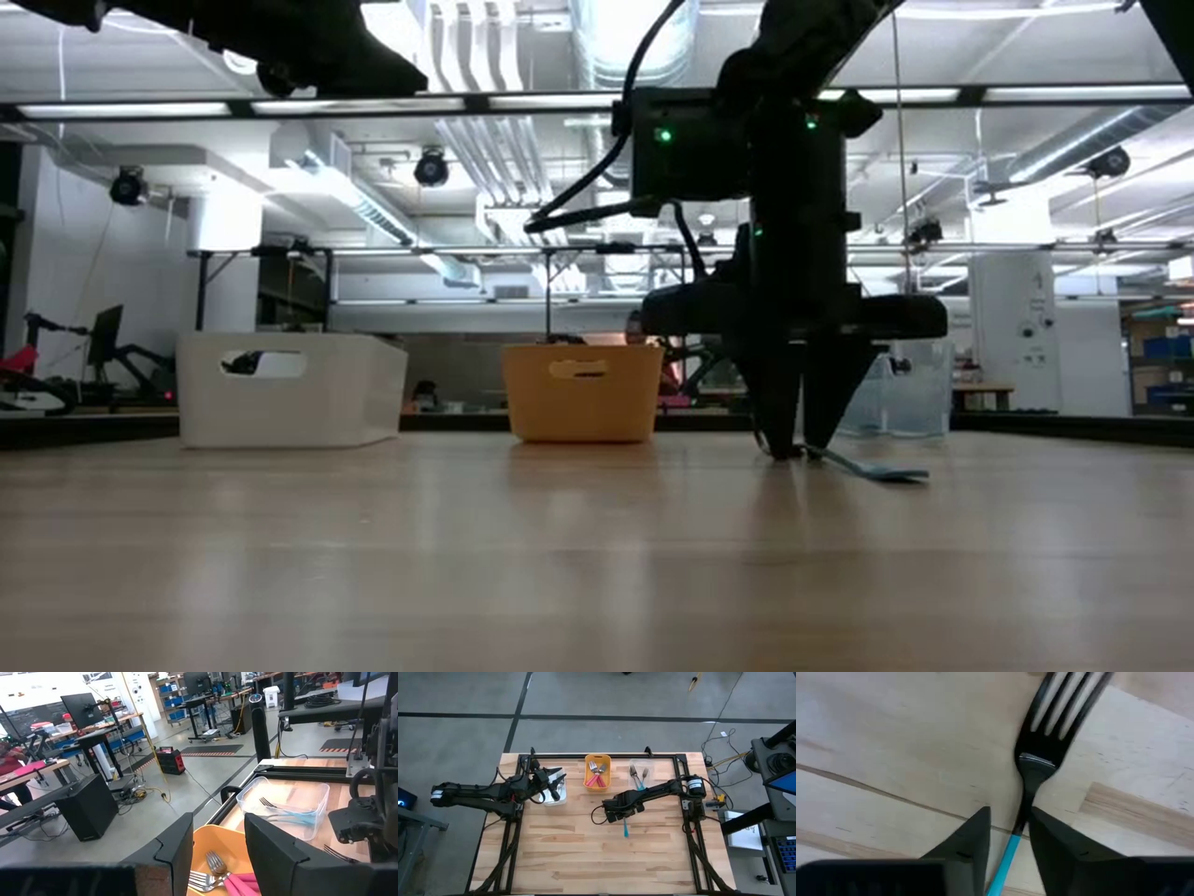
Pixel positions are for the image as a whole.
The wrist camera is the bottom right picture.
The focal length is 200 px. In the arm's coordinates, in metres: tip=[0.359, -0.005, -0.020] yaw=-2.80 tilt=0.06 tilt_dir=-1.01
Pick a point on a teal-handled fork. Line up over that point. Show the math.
Teal-handled fork: pixel (1044, 753)
Where the gripper would land: (1013, 817)
Offset right in the image: about 0.011 m
Offset up in the image: about 0.036 m
Image right, in the arm's axes = (cos(yaw), sin(yaw)) = (cos(-2.80), sin(-2.80)) = (-0.942, -0.335)
Image up, in the arm's axes = (-sin(yaw), cos(yaw)) = (0.335, -0.942)
Move = offset right * image right + offset up * image up = 0.011 * (-0.942, -0.335) + 0.036 * (0.335, -0.942) = (0.002, -0.038) m
Target = tip + move = (0.359, -0.005) + (0.002, -0.038) = (0.361, -0.043) m
Distance to move = sqrt(0.002^2 + (-0.038)^2) = 0.038 m
Already lined up (within 0.02 m)? 0.038 >= 0.02, so no
